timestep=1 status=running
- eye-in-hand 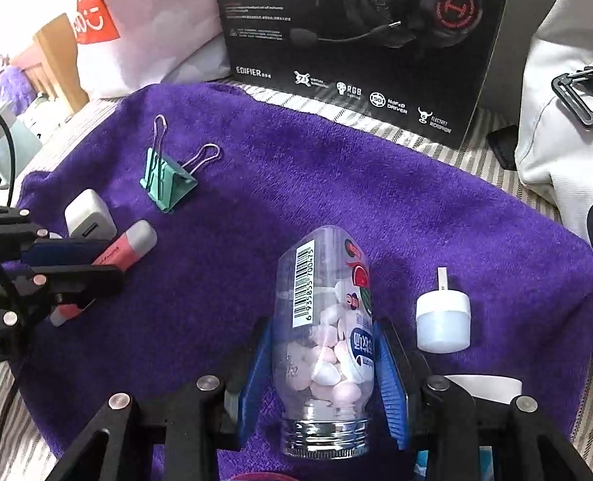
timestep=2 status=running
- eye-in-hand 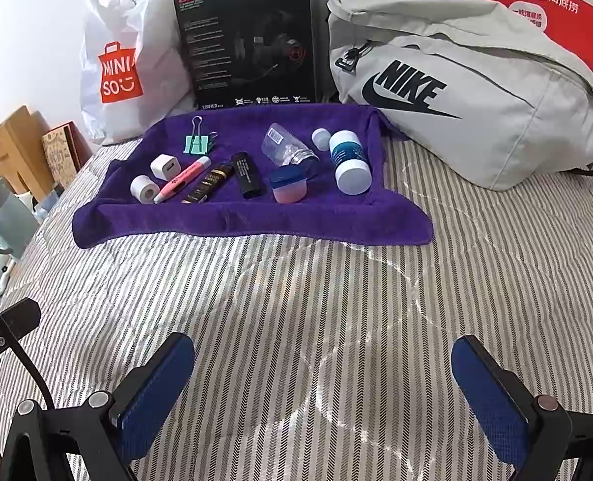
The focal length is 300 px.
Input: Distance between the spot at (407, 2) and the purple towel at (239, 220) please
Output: 31.8cm
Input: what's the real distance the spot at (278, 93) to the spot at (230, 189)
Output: 21.0cm
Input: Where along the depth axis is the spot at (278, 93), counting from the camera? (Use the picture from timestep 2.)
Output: 44.0cm
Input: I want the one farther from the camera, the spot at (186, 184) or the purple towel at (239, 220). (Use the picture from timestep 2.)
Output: The spot at (186, 184)
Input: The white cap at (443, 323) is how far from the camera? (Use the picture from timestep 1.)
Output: 10.1cm
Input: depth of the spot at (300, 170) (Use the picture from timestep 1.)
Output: 16.4cm
